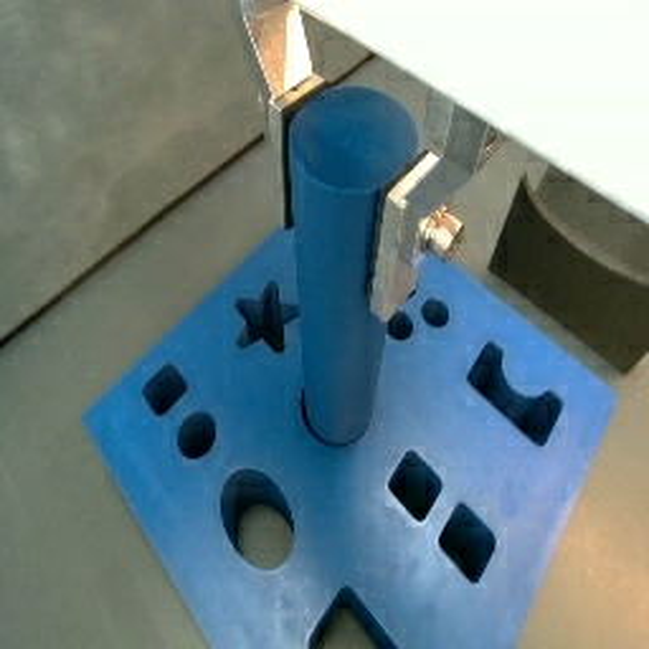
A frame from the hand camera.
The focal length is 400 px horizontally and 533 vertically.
Tell me: pixel 551,531 or pixel 269,199, which is nearer the camera? -> Pixel 551,531
What's the length of the vector from pixel 386,422 to pixel 51,54? [inches] Roughly is fine. -> 14 in
Report the depth value at pixel 183,112. [inches] Roughly is fine. -> 15 in
Estimate how far pixel 551,531 lies from pixel 269,199 in the physical scene. [inches] Roughly is fine. -> 12 in
Can you tell how far pixel 51,54 is from the camera? [inches] Roughly is fine. -> 13 in
